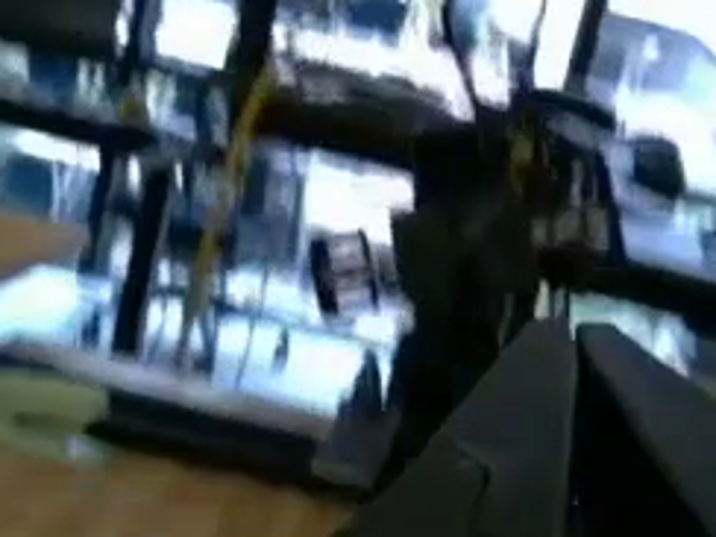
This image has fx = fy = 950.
1. What's the depth of the spot at column 101, row 45 in this frame in centimeters?
302.2 centimeters.
2. Quick one: depth of the spot at column 203, row 16 in centimeters?
301.3 centimeters.
3. What depth does the camera see the spot at column 424, row 526 at in centimeters?
6.2 centimeters.
4. distance from camera to the spot at column 283, row 517 in centimeters?
73.8 centimeters.
5. Quick one: the spot at column 151, row 391 or the spot at column 289, row 48, which is farther out from the camera?
The spot at column 289, row 48.
6. Is the separation between the spot at column 24, row 377 and the camera under 50 centimeters?
No.
